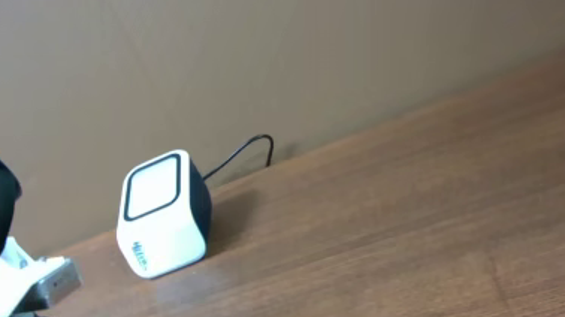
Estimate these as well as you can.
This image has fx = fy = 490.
To pick up the white barcode scanner, how wide is it across?
10.9 centimeters.
